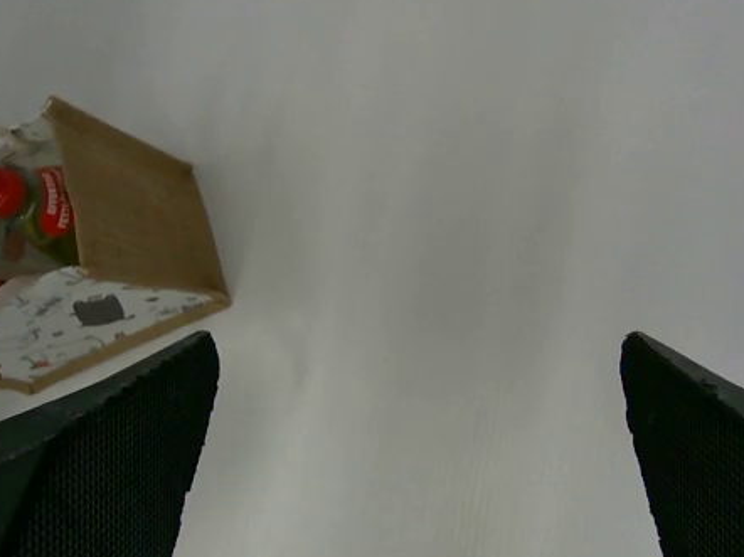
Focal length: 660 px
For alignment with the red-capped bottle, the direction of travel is left.
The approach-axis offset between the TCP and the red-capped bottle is 21.3 centimeters.
